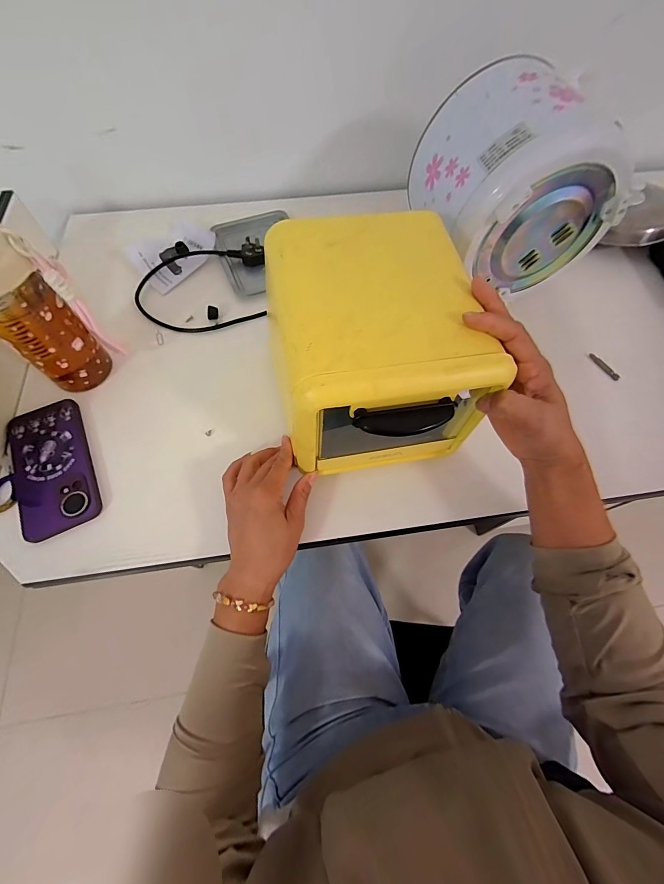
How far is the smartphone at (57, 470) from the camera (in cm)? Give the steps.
Opposite edges: (30, 411), (61, 533)
Real size parallel to the image plane: about 14.4 cm
Size in the image = sqrt((61 - 30)^2 + (533 - 411)^2) = 126 px
Focal length: about 360 px
Depth = focal length * real size / size in the image = 360 * 14.4 / 126 = 41.1 cm
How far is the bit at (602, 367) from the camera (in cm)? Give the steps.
Opposite edges: (588, 353), (618, 380)
Real size parallel to the image plane: about 5.4 cm
Size in the image = sqrt((618 - 588)^2 + (380 - 353)^2) = 40 px
Depth = focal length * real size / size in the image = 360 * 5.4 / 40 = 48.6 cm
